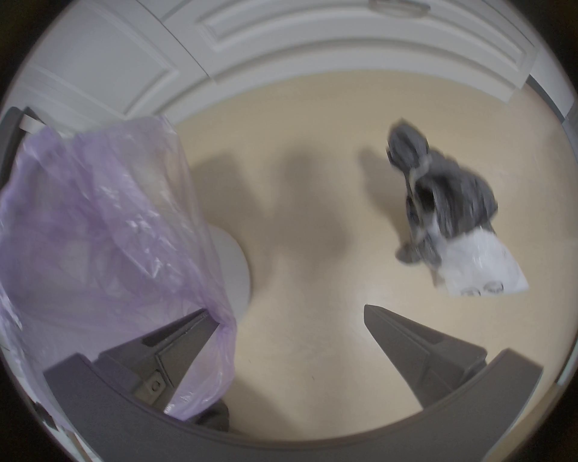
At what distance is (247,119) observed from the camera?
28.0cm

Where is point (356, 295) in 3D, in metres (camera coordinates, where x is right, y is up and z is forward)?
(0.083, -0.079, 0.174)

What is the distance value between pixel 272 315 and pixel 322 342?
0.077m

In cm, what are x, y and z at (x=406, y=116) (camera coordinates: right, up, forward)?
(19.4, 18.9, 18.3)

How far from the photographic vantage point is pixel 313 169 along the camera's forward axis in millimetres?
217

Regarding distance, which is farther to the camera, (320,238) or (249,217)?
(249,217)

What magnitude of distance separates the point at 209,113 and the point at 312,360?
1.893ft

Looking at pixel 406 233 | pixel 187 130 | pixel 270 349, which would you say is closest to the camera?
pixel 406 233

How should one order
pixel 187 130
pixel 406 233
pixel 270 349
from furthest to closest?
pixel 187 130
pixel 270 349
pixel 406 233

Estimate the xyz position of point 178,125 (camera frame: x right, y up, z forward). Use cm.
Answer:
(-35.7, 34.3, 37.9)

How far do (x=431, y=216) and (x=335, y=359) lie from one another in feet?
0.662

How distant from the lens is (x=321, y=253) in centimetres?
19.6

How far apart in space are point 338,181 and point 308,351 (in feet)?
0.775

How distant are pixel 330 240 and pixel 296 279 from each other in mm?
68

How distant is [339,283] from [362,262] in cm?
3.9

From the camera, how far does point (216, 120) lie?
0.314m

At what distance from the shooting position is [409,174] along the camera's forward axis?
0.102m

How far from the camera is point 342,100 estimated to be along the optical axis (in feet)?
0.727

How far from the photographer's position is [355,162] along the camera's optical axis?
0.200 meters

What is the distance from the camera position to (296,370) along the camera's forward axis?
0.178 metres

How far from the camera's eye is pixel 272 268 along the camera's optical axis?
0.214 meters

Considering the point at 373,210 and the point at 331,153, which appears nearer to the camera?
the point at 373,210

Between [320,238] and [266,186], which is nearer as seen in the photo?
[320,238]
